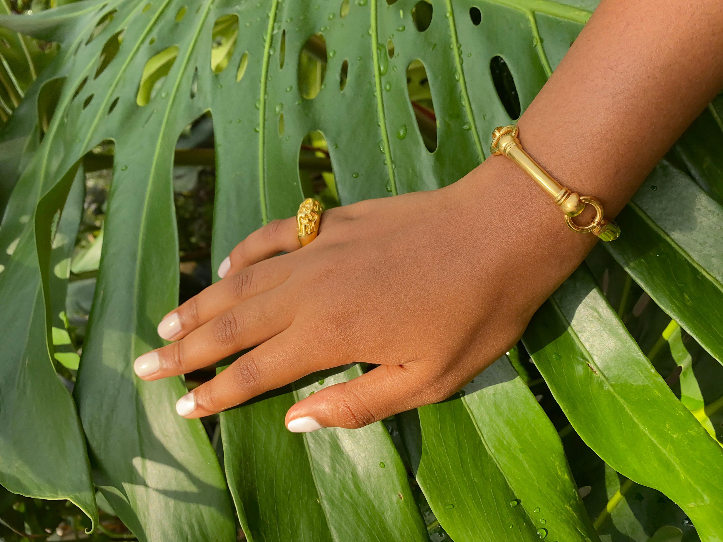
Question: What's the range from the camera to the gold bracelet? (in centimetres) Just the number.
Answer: 19.2

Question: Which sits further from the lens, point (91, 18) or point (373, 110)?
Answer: point (91, 18)

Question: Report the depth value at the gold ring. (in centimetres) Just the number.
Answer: 24.1

